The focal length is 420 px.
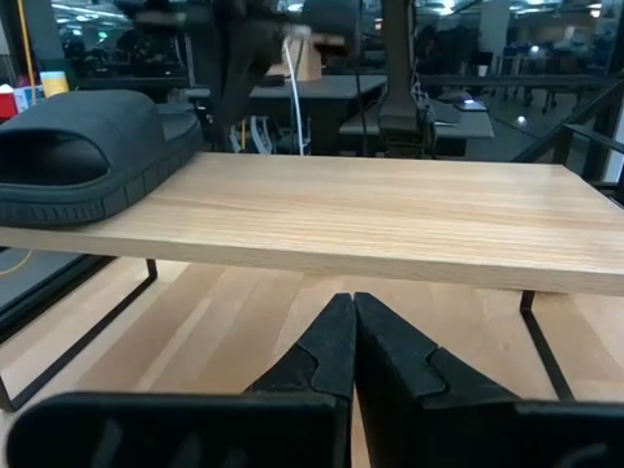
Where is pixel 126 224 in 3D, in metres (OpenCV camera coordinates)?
(-0.107, -0.006, 0.243)

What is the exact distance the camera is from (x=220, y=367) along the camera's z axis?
364 millimetres

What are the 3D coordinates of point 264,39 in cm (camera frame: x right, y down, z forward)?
(-3.7, -15.1, 32.8)

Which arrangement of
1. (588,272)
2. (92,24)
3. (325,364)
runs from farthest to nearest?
(92,24)
(588,272)
(325,364)

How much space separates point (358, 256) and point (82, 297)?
413 mm

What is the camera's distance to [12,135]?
0.797 feet

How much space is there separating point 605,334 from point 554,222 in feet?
0.747

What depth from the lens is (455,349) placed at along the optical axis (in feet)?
1.252

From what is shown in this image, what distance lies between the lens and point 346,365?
0.066 m

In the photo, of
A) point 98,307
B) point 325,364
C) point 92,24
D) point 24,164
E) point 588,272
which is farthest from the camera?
point 92,24

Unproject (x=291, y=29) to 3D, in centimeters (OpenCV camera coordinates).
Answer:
(-1.6, -15.9, 32.7)

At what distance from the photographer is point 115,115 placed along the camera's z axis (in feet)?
0.865

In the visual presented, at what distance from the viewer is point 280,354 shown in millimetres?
381

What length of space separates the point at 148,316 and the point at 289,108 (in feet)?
2.692

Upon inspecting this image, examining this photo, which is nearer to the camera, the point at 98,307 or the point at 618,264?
the point at 618,264

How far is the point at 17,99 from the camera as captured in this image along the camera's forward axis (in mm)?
2482

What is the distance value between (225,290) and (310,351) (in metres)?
0.444

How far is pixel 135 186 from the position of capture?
0.272 meters

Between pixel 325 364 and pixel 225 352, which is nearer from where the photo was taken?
pixel 325 364

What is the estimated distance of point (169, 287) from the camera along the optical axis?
507 mm

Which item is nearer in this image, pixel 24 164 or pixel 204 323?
pixel 24 164

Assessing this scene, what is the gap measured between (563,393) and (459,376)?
12.93 inches

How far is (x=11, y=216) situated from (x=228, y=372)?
203 millimetres
